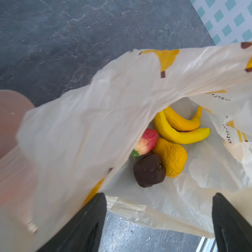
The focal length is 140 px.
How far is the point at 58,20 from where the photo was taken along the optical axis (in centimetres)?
30.7

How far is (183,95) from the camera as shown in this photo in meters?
0.106

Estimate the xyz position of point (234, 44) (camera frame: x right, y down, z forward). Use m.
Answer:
(0.080, -0.057, 0.088)

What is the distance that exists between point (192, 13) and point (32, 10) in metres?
0.487

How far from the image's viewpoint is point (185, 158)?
10.70 inches

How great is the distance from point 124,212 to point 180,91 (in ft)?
0.789

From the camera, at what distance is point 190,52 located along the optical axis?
104 millimetres

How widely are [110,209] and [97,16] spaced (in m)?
0.379

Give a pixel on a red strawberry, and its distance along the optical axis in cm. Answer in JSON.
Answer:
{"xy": [148, 141], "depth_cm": 26.1}

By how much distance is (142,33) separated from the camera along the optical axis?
0.373 meters

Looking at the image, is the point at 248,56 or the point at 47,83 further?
the point at 47,83

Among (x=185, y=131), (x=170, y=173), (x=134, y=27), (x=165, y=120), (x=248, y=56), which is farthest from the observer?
(x=134, y=27)

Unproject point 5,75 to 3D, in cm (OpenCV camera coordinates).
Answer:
(-18.0, -7.3, 26.4)

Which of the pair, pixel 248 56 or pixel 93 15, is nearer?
pixel 248 56

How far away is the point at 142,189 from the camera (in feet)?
0.939

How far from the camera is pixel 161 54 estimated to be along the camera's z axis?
0.122 metres

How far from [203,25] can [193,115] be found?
0.364 meters

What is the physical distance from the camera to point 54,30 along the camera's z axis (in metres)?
0.301
